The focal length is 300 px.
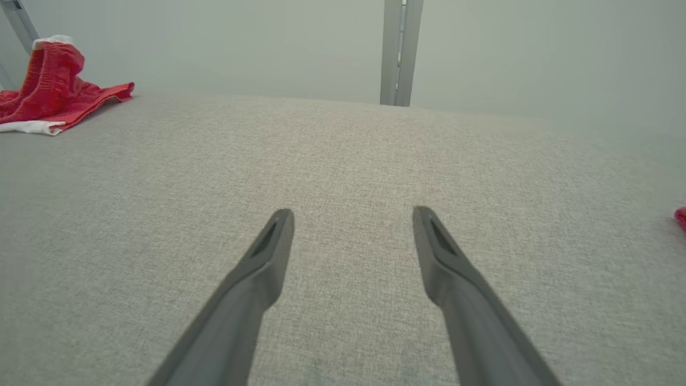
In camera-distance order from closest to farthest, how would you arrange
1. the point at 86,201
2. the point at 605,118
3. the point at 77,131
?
the point at 86,201, the point at 77,131, the point at 605,118

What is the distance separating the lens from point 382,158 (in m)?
0.293

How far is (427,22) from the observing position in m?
0.616

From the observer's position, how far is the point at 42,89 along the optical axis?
0.379m

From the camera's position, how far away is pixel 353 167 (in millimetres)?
282

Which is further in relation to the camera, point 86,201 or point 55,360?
point 86,201

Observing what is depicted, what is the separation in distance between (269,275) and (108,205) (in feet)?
0.816

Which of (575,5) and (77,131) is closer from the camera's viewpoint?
(77,131)

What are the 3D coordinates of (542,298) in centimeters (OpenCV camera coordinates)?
(12.0, 6.4, 18.0)

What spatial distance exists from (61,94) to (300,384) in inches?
20.12

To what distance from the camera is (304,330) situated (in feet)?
0.556

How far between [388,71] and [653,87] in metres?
0.548

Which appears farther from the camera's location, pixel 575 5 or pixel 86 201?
pixel 575 5

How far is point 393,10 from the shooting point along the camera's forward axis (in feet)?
2.009

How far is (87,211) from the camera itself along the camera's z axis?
9.74 inches

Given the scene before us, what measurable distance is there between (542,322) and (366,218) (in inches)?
4.94

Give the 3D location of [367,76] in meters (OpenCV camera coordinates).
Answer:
(0.058, -0.274, 0.705)

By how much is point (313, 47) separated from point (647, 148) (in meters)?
0.618

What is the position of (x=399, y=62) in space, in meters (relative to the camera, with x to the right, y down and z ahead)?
(0.127, -0.294, 0.676)

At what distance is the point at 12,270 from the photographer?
0.680ft

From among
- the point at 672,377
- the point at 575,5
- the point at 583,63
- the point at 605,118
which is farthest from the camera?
the point at 605,118

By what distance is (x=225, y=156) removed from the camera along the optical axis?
0.988ft

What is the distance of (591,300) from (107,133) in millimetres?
490
